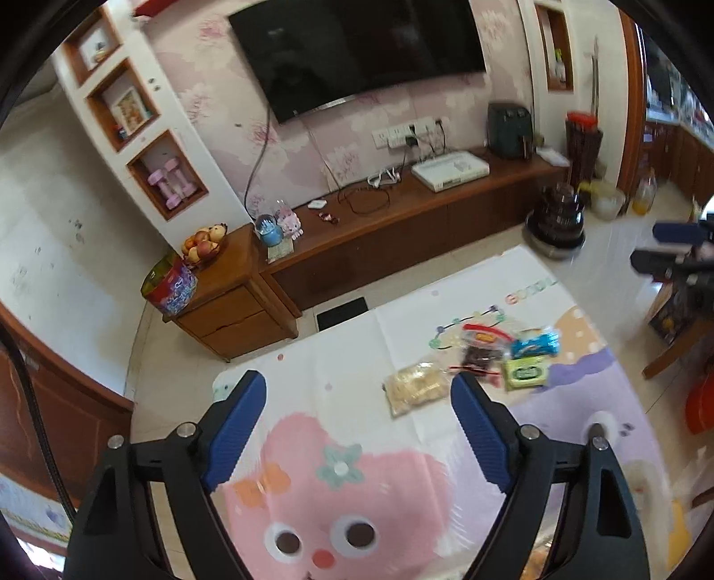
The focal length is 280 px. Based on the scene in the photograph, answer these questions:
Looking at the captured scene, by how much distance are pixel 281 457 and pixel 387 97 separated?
141.8 cm

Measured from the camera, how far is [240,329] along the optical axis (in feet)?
3.97

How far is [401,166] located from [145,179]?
132.0 cm

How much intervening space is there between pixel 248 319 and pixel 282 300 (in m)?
0.20

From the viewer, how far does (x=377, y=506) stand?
0.945ft

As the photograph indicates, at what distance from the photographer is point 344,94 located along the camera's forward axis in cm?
95.5

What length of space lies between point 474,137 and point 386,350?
57.72 inches

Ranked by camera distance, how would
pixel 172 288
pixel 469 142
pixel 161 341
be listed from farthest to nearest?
pixel 161 341 → pixel 469 142 → pixel 172 288

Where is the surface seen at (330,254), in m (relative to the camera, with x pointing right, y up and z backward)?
(-0.109, 0.210, -1.188)

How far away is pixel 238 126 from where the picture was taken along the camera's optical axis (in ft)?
3.21

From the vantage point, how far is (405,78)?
0.93 m

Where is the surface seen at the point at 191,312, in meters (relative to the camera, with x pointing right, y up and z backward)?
(-0.713, -0.045, -1.047)

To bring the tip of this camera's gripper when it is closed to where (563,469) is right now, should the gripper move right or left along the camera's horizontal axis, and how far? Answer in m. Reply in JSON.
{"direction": "right", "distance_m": 0.062}

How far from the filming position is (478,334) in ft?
1.23

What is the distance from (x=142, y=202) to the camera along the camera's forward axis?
3.187ft

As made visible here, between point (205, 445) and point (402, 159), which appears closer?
point (205, 445)

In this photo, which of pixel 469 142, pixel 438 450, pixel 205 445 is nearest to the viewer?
pixel 205 445

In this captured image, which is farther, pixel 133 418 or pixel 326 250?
pixel 133 418

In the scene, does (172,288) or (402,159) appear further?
(402,159)

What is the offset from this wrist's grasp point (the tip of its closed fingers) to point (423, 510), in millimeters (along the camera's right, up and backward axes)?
(87, -229, -138)

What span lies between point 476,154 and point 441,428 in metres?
1.46

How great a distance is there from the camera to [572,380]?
29.3cm

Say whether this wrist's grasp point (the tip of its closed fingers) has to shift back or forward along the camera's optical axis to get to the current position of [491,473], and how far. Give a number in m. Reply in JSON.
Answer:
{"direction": "back", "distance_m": 0.064}

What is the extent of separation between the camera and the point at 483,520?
0.23m

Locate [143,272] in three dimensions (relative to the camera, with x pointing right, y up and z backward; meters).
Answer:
(-2.025, 0.286, -2.050)

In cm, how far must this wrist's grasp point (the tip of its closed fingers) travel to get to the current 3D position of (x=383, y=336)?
31.3

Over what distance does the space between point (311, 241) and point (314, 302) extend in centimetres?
36.6
